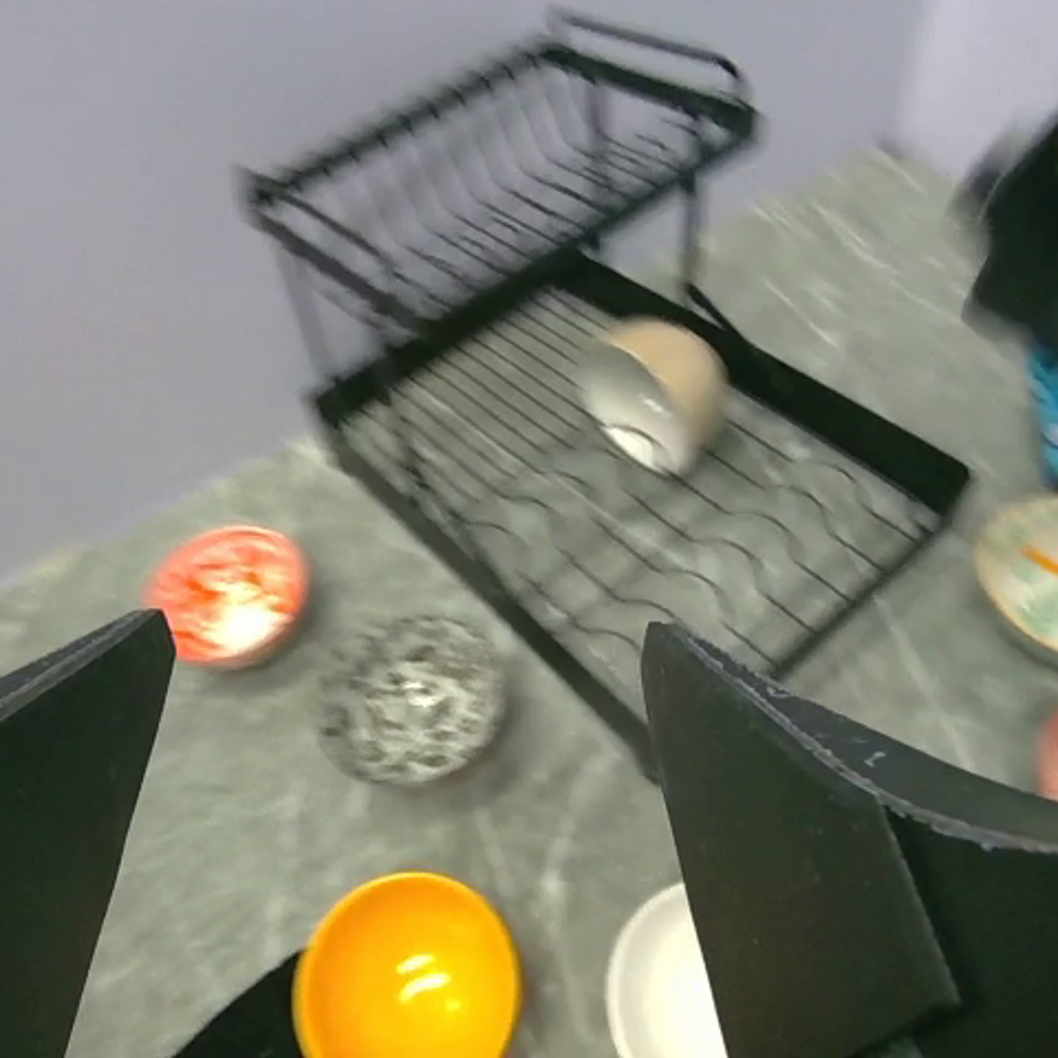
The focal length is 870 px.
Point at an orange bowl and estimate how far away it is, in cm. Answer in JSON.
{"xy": [408, 970], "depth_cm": 46.3}
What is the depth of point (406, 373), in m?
0.763
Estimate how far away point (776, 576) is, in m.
0.601
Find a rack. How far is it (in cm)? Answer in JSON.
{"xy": [437, 236], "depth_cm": 70.2}
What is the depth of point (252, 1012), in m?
0.467
